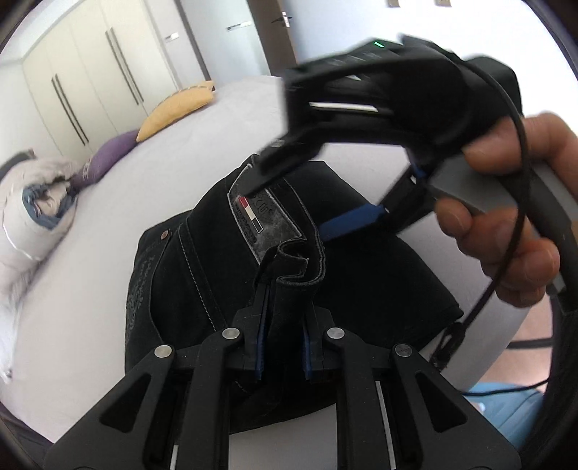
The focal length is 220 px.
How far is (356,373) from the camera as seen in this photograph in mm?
56

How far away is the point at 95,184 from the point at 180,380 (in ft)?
3.792

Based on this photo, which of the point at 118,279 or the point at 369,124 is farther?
the point at 118,279

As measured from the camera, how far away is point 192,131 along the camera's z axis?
0.670 metres

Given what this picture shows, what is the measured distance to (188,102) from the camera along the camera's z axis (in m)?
0.896

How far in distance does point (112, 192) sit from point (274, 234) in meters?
0.694

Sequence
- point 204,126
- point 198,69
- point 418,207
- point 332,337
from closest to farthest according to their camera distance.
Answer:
1. point 332,337
2. point 418,207
3. point 204,126
4. point 198,69

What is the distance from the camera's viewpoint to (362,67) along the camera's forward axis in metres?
0.070

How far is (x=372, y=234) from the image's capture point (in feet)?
0.583

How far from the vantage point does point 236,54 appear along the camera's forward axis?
9.020 ft

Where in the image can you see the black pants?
(224, 260)

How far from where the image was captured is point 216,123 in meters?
0.642

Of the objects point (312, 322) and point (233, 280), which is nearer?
point (312, 322)

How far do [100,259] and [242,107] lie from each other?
2.163 ft

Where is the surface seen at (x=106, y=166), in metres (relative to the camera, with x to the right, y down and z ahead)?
(-0.856, -0.327, 0.795)

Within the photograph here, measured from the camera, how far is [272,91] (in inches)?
30.01

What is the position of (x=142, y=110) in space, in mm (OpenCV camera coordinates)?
(-1594, -1403, 1879)

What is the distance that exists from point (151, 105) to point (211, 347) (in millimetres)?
2769
